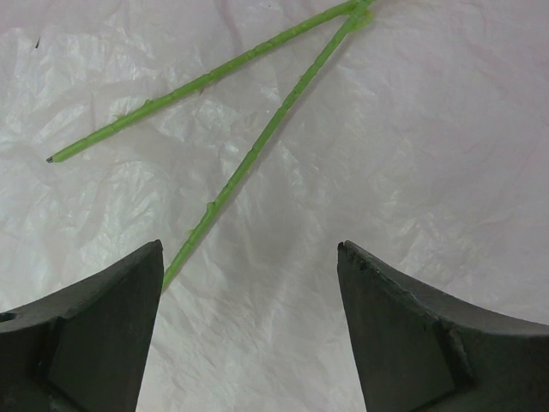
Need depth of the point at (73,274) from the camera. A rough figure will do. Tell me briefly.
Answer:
Estimated at 8 inches.
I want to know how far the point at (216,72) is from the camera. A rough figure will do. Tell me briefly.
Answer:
The point at (216,72) sits about 8 inches away.
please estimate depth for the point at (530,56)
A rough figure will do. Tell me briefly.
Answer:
Estimated at 8 inches.
